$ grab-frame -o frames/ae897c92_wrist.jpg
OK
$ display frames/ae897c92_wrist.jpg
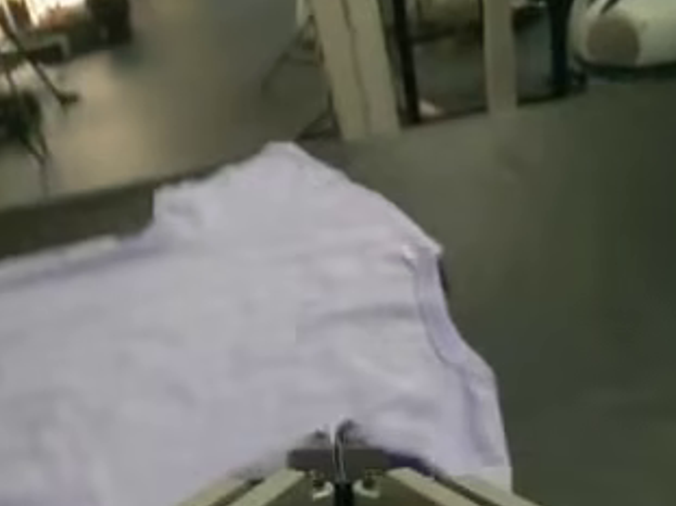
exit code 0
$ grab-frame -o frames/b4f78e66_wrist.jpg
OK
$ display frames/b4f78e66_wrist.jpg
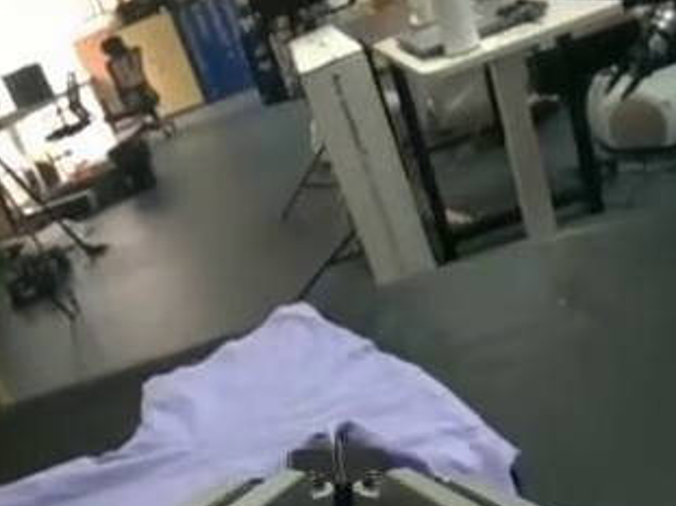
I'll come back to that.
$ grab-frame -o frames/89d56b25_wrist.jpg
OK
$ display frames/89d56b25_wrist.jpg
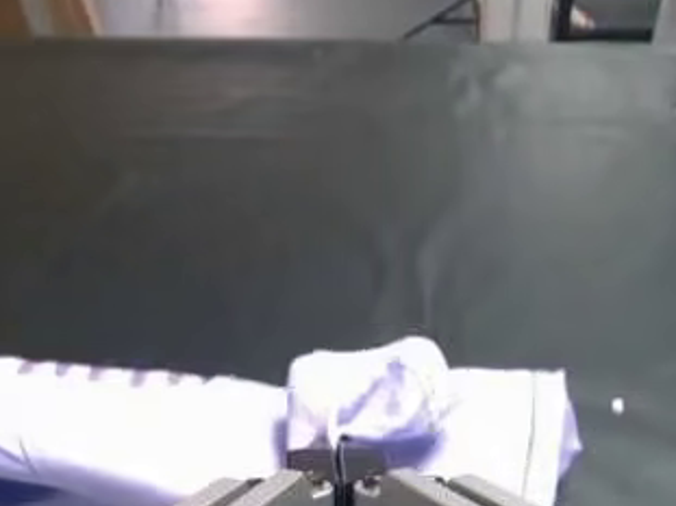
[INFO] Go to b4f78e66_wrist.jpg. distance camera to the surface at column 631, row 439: 13.8 in
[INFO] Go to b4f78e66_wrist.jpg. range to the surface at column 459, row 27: 50.8 in
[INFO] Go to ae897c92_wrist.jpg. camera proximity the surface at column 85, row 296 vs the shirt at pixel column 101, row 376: the shirt at pixel column 101, row 376
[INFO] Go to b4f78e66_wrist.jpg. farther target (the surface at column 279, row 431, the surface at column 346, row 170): the surface at column 346, row 170
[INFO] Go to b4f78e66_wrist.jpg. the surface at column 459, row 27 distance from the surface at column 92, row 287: 109.4 in
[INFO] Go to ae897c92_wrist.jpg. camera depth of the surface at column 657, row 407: 14.4 in
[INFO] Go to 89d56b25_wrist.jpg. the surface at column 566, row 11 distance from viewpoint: 89.8 in
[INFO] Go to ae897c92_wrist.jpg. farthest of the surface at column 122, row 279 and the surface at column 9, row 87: the surface at column 9, row 87
